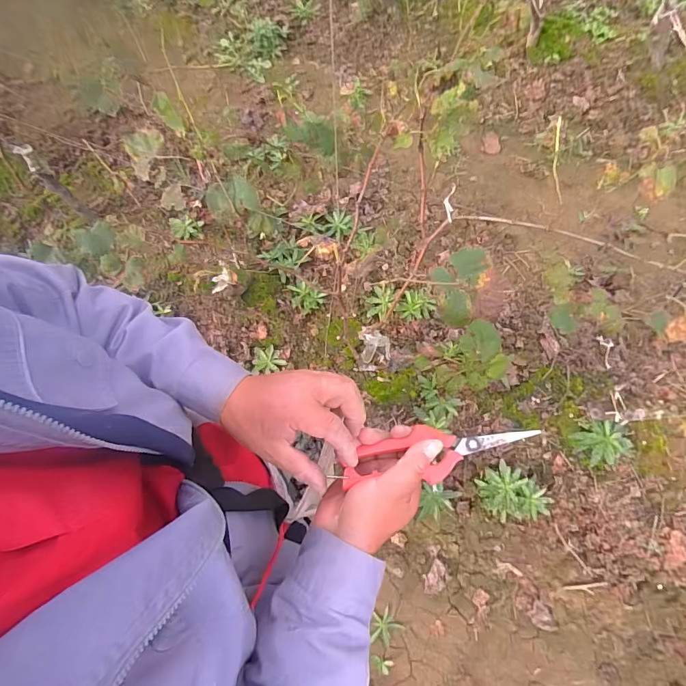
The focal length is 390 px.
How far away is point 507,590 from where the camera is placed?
124.7 centimetres

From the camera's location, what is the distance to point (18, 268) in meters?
0.36

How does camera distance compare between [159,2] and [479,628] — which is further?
[159,2]

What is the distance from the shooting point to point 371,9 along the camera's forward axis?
2.00 m

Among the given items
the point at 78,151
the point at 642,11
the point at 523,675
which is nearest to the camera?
the point at 523,675

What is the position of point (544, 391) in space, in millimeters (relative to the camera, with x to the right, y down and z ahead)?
(723, 173, 1414)

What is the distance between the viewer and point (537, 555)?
127.1cm

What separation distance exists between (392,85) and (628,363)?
1.28 m

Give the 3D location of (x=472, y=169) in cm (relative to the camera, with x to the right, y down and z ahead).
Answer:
(60.5, -80.9, 184.3)

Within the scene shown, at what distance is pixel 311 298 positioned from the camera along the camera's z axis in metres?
1.53

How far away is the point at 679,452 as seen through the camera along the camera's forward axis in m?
1.28

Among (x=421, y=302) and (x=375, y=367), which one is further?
(x=421, y=302)

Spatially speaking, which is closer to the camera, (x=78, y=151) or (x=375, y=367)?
(x=375, y=367)

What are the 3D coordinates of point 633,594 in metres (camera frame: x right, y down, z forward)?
(0.895, 0.774, 1.217)

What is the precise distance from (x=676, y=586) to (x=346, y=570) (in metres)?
1.45

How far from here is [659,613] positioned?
1.19 metres

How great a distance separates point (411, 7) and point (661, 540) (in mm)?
2523

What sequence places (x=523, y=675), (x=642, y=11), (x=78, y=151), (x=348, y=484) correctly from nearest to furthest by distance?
1. (x=348, y=484)
2. (x=523, y=675)
3. (x=78, y=151)
4. (x=642, y=11)

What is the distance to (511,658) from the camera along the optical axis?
3.877 ft

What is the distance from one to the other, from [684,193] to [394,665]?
80.70 inches

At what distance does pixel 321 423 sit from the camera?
347 millimetres

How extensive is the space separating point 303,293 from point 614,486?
4.172 ft

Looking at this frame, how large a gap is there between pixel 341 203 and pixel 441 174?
50.1cm
